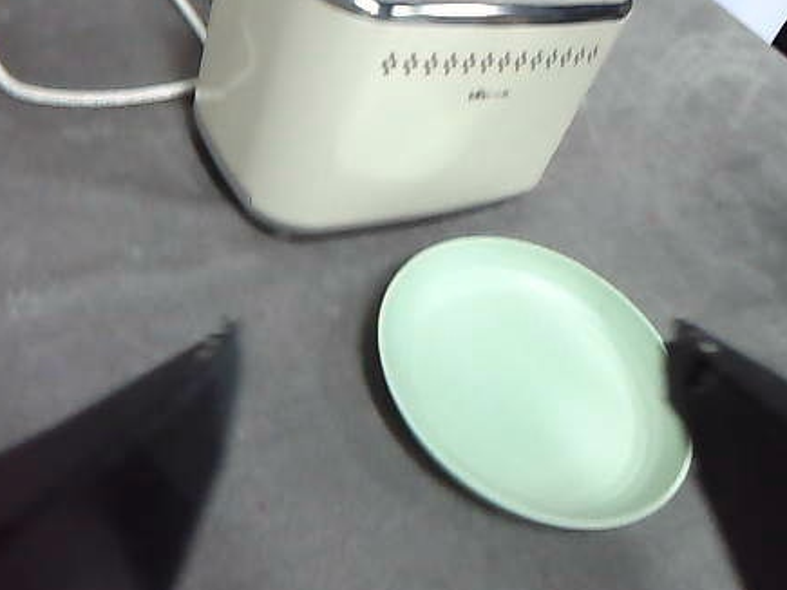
The pale mint-green plate near column 521, row 364 less wide than 20 inches?
Yep.

I need the actual distance from the toaster near column 368, row 93 to the pale mint-green plate near column 521, row 364, not the on-screen one.
~7.5 inches.

